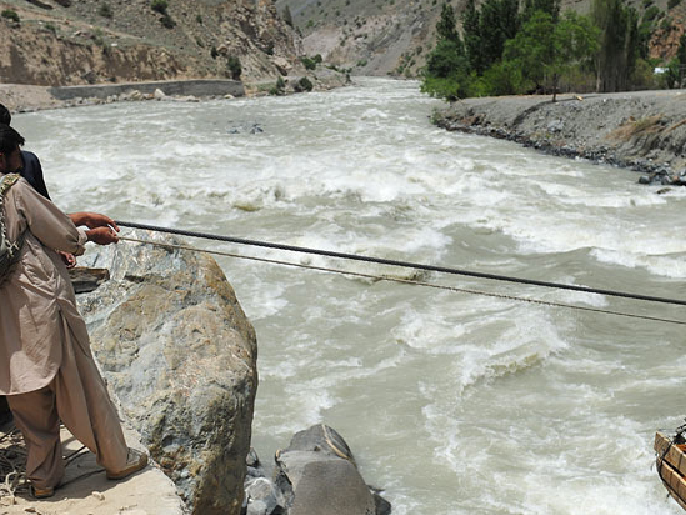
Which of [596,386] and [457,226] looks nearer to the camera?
[596,386]

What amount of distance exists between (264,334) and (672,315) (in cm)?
540

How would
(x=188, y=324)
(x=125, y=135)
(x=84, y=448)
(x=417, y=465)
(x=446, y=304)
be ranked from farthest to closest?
(x=125, y=135)
(x=446, y=304)
(x=417, y=465)
(x=188, y=324)
(x=84, y=448)

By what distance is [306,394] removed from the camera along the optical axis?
28.3 feet

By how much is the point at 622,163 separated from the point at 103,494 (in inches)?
796

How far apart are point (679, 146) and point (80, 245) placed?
66.6 feet

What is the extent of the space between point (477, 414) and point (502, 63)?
30172 mm

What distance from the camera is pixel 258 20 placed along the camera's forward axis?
206ft

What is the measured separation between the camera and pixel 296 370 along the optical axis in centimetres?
921

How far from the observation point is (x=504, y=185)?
61.3ft

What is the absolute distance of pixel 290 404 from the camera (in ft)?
27.4

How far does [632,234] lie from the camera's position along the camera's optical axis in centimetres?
1443

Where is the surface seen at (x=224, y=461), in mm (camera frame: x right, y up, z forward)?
(-702, -1209, 4837)

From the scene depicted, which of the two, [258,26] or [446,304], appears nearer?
[446,304]

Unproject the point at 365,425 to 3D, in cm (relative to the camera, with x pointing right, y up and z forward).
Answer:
(22, -165, 800)

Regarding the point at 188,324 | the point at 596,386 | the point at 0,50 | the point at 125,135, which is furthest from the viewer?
the point at 0,50

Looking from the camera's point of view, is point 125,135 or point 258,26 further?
point 258,26

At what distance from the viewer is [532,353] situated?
30.9ft

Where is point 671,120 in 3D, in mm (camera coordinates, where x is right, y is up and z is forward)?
(8954, 3723, 22306)

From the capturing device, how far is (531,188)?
18.5 metres

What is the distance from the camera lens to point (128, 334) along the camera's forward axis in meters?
5.10

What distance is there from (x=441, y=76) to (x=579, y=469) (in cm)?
3753

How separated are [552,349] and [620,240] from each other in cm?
525
